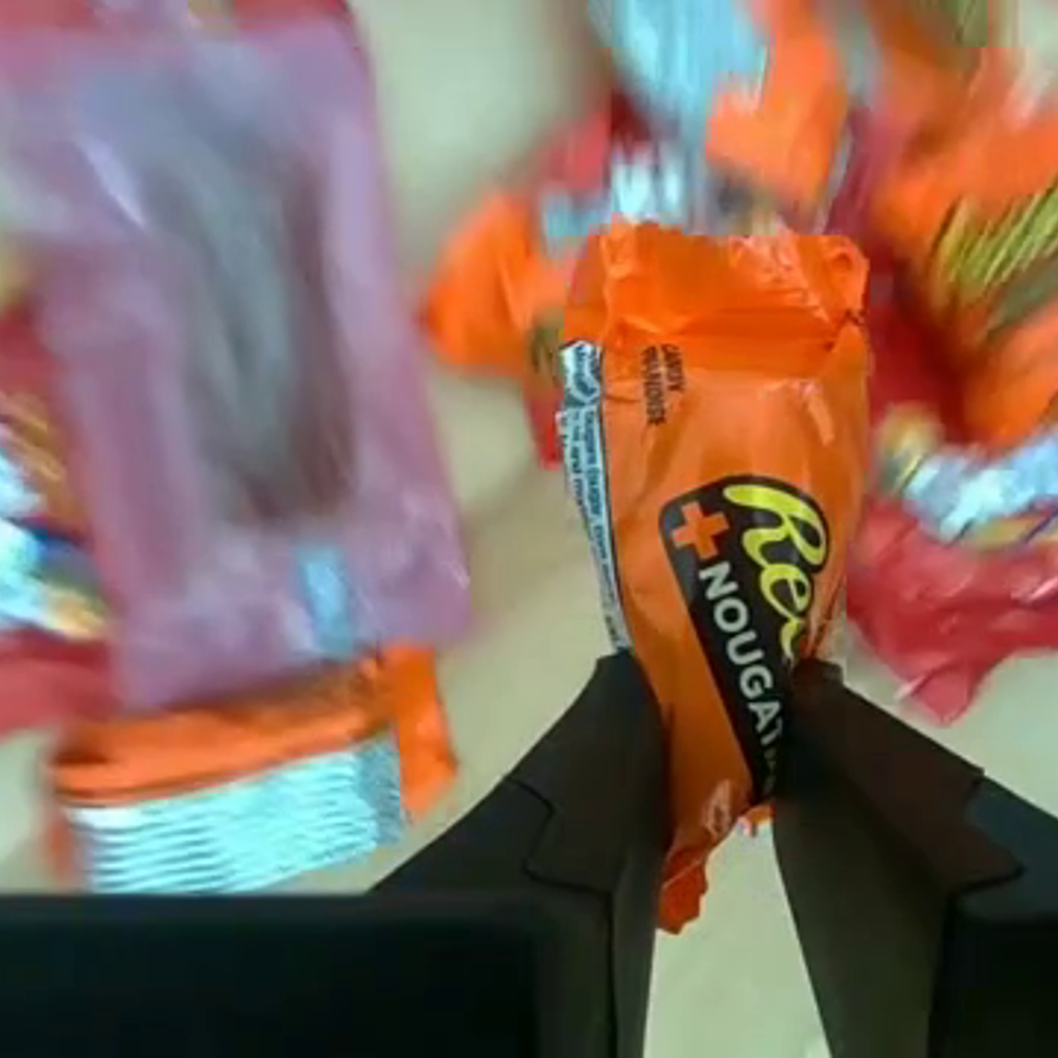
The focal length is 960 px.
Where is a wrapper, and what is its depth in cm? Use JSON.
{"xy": [712, 351], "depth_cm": 9.2}
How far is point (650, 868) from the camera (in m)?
0.084
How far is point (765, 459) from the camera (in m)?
0.090
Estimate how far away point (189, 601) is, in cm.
16.4
